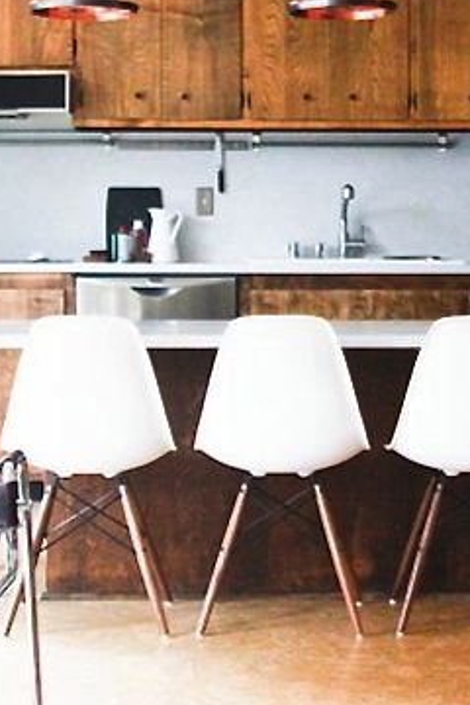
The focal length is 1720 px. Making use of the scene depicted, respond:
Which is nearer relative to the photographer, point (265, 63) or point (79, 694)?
point (79, 694)

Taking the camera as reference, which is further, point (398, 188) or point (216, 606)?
point (398, 188)

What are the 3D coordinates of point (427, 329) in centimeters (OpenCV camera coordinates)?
(53, -6, 476)

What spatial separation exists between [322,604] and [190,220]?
333 centimetres

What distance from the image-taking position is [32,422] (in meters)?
4.49

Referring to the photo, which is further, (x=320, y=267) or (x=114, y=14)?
(x=320, y=267)

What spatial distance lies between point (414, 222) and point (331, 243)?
1.28 ft

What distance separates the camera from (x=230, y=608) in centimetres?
483

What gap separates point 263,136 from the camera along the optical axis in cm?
779

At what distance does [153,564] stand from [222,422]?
1.53 ft

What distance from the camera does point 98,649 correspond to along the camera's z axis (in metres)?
4.40

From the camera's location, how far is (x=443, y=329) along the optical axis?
14.5 ft

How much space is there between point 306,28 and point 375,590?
3310 mm

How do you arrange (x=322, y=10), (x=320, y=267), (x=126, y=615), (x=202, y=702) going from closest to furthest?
(x=202, y=702), (x=126, y=615), (x=322, y=10), (x=320, y=267)

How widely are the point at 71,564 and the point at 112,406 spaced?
0.72 meters

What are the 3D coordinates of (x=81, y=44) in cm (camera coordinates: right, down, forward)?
(-67, -135, 751)

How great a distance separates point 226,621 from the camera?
4.67 meters

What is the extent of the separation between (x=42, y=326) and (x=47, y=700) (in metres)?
1.02

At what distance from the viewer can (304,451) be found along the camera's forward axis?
14.5 ft

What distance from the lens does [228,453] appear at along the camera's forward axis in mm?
4464

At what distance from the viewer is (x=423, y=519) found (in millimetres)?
4791

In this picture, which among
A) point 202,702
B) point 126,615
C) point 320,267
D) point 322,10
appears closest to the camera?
point 202,702

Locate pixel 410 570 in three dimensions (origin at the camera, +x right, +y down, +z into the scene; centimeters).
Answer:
(50, 62, 488)
